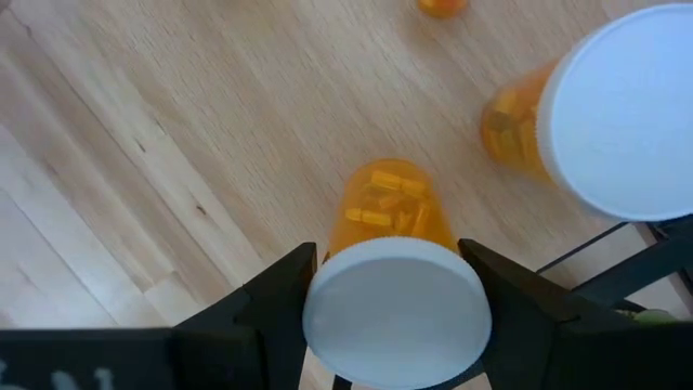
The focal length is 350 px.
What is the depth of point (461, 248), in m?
0.101
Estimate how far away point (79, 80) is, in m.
0.302
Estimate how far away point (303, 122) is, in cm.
14.7
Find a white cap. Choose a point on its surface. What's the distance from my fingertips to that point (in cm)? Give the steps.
Where the fingertips would meet: pixel (385, 256), depth: about 10.9 cm
White cap: pixel (397, 312), depth: about 8.5 cm
Ahead = object depth - fingertip depth = 8.5 - 10.9 = -2.4 cm
Right of the fingertips: about 0.1 cm
Down from the fingertips: about 1.0 cm
Straight-line distance = sqrt(ahead^2 + right^2 + down^2) = sqrt((-2.4)^2 + 0.1^2 + 1.0^2) = 2.6 cm
